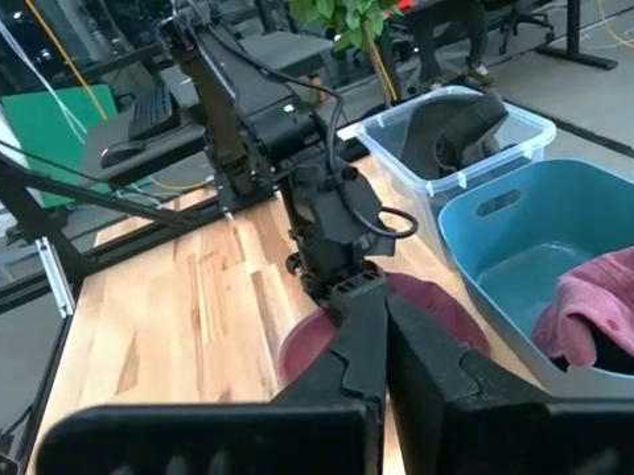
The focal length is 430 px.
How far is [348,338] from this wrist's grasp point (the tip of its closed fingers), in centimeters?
3.2

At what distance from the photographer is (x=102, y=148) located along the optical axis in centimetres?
128.4

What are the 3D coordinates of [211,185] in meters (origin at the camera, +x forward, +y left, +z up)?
(1.028, 0.243, 0.122)

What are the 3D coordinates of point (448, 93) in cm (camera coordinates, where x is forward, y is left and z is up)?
(61.9, -19.3, 21.2)

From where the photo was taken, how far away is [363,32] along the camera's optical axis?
63.9cm

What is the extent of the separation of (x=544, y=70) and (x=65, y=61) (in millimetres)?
3609

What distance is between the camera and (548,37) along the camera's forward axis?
321.4cm

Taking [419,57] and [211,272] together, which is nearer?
[211,272]

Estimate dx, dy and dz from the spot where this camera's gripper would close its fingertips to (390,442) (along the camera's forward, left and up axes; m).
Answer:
(0.302, -0.052, -0.179)

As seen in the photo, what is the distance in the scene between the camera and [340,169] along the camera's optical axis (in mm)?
368

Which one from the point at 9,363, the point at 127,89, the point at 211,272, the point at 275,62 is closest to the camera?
the point at 211,272

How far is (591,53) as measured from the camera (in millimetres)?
2867

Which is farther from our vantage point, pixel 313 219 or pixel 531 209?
pixel 531 209

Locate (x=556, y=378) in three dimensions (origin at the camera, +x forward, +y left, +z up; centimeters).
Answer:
(34.0, -19.8, -11.6)

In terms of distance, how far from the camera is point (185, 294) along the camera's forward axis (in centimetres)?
72.0

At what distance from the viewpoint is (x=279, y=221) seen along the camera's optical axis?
811 mm

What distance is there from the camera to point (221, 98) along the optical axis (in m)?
0.666

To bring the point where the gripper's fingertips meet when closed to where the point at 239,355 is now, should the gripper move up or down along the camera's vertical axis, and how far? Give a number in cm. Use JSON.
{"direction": "down", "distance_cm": 13.5}

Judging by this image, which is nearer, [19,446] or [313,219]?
[313,219]

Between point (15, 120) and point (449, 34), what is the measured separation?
3.323m

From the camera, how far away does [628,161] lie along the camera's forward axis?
6.155 ft

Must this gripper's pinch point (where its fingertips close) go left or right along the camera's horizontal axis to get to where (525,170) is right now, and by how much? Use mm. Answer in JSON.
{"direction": "right", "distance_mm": 221}

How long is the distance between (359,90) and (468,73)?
0.865 m

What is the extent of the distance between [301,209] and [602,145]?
2.215 meters

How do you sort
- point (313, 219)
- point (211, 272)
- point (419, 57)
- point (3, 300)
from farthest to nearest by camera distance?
point (419, 57), point (3, 300), point (211, 272), point (313, 219)

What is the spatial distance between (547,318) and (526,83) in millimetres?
2956

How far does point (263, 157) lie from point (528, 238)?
344mm
